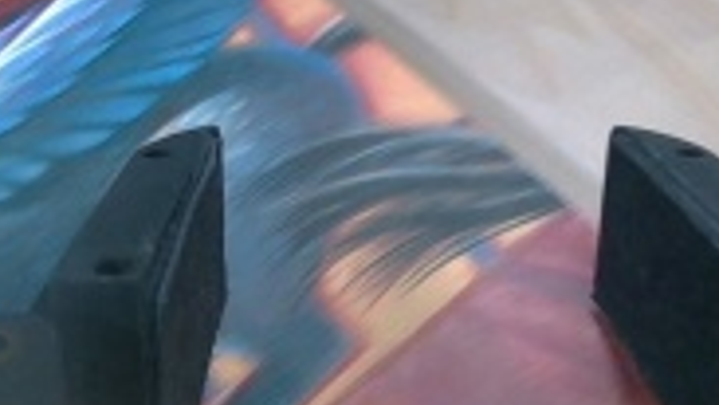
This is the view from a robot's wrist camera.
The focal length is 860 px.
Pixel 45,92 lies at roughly 14.9cm from the camera.
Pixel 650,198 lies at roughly 8.5cm from the camera.
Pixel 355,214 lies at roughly 12.3cm from the camera.
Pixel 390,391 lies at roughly 10.8cm from the camera.
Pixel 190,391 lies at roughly 8.3cm from the camera.
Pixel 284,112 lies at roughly 13.5cm from the camera.
